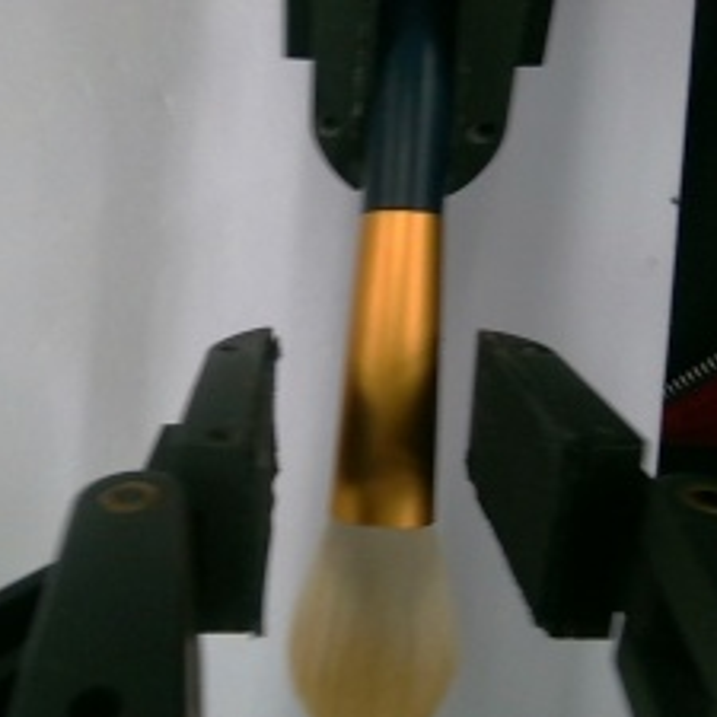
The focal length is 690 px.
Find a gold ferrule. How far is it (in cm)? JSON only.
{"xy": [387, 428], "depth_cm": 10.0}
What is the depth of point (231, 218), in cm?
19.0
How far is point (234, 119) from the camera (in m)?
0.19
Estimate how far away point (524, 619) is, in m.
0.21
